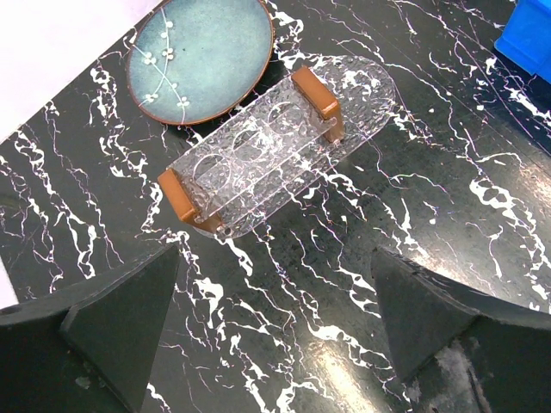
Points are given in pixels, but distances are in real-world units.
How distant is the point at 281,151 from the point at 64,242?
34.1 cm

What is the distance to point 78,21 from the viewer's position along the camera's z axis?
1.546 feet

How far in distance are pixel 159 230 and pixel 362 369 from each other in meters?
0.285

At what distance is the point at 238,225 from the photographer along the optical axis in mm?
396

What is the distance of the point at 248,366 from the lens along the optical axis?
0.360 meters

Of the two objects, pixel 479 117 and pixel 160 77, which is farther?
pixel 160 77

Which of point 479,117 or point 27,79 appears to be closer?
point 479,117

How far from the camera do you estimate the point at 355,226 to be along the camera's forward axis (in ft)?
1.198

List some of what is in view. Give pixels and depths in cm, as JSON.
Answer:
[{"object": "tray", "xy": [370, 94], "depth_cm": 39.4}]

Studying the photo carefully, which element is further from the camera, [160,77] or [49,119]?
[49,119]

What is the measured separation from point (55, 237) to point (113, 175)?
119 millimetres

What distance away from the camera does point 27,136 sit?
1.722 ft

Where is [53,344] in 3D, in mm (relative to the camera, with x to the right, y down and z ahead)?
(-45, 28, 68)

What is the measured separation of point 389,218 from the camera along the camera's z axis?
1.175 ft

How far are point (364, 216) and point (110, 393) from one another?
31.2 cm

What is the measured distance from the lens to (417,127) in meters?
0.373

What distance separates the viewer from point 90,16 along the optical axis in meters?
0.476

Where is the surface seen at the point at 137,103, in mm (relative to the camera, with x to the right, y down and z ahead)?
(-186, -142, 446)
